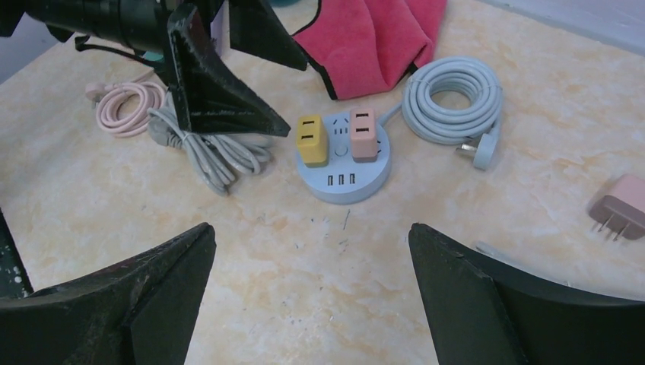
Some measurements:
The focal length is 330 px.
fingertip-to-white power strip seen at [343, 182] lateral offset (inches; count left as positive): -1.0
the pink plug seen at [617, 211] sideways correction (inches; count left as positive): -10.5
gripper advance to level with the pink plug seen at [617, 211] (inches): 3.5
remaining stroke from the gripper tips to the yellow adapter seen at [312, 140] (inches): 6.6
